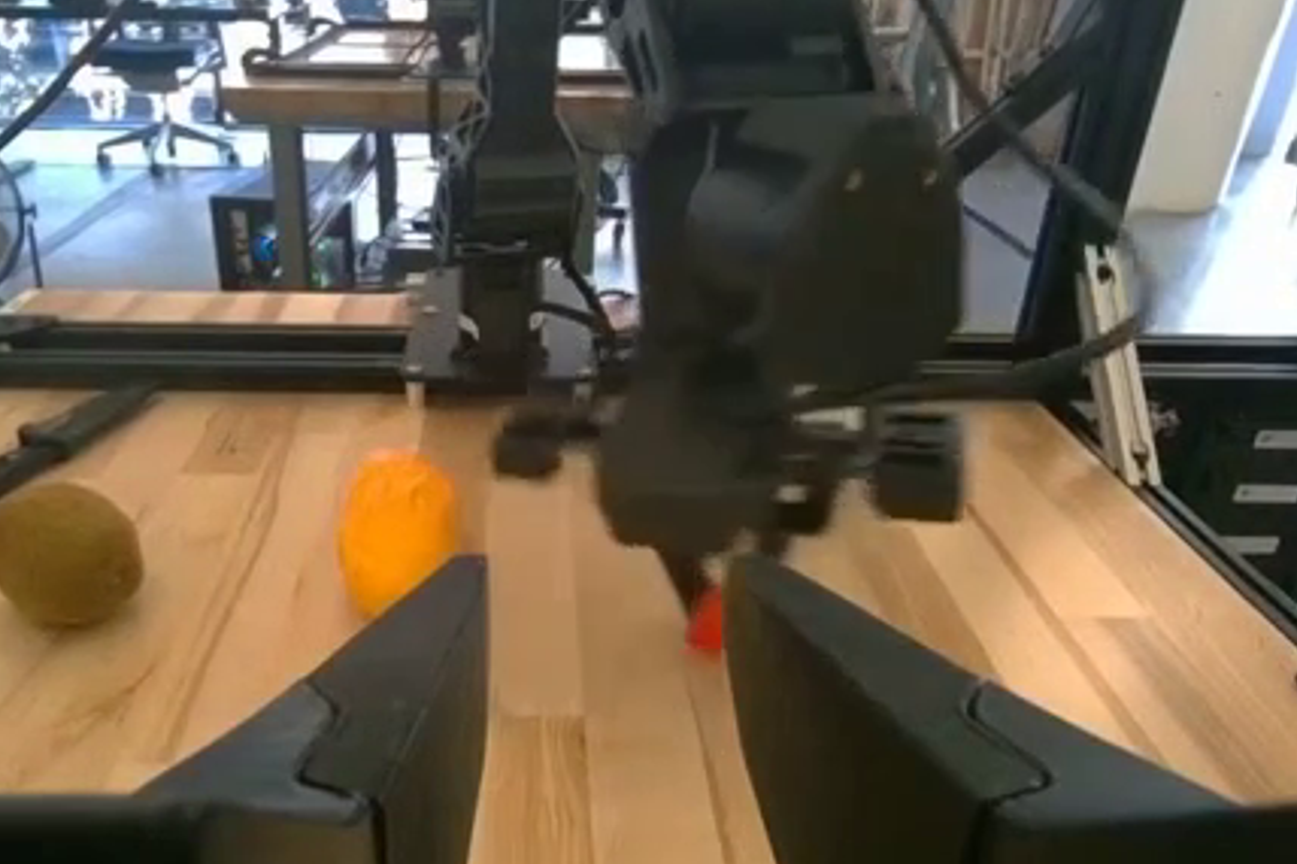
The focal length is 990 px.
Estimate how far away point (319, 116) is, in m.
1.79
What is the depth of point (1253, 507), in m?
0.67
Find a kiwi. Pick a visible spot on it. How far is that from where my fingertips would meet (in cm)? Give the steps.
Where the fingertips would meet: at (624, 599), depth ~ 11.0 cm
Kiwi: at (59, 544), depth ~ 41.3 cm
Ahead = object depth - fingertip depth = 41.3 - 11.0 = 30.3 cm
Right of the fingertips ~ -21.1 cm
Down from the fingertips ~ 3.0 cm
Total distance = sqrt(ahead**2 + right**2 + down**2) = sqrt(30.3**2 + (-21.1)**2 + 3.0**2) = 37.0 cm
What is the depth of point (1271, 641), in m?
0.43
